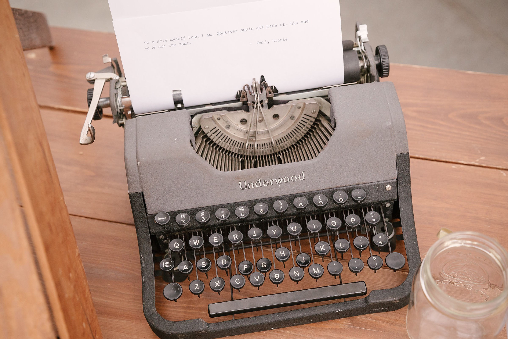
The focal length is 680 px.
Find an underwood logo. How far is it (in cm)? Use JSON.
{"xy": [270, 181], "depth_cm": 65.0}
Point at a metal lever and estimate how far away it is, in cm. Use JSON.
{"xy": [94, 103], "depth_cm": 68.2}
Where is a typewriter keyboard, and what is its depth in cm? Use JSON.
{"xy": [279, 249], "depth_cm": 64.4}
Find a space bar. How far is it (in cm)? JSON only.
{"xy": [286, 298], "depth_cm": 64.5}
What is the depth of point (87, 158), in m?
0.79
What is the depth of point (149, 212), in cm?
64.8
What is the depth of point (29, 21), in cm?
81.9
